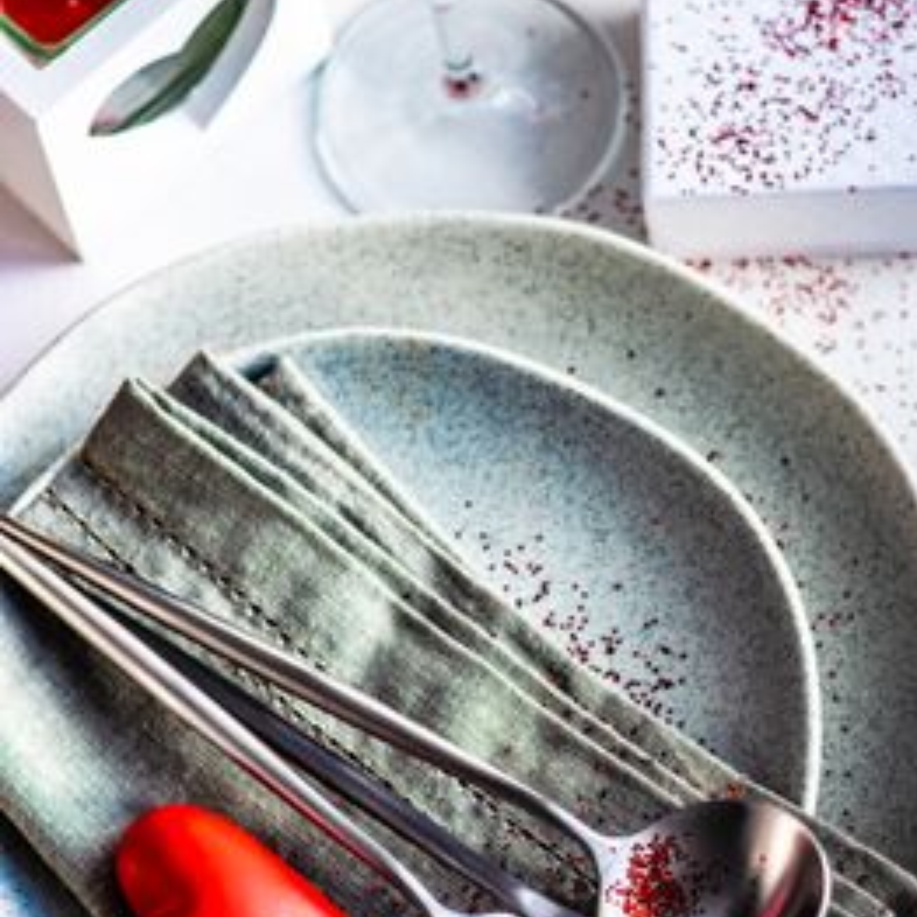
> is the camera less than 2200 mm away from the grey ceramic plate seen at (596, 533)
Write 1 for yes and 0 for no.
1
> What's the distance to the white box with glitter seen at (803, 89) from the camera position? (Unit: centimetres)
108.0 cm
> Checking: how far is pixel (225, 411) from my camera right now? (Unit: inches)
40.2 in
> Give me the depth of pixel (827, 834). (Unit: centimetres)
96.9 cm
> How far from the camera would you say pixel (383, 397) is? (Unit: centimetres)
104.1 cm
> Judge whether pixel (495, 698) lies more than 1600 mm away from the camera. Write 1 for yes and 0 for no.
0
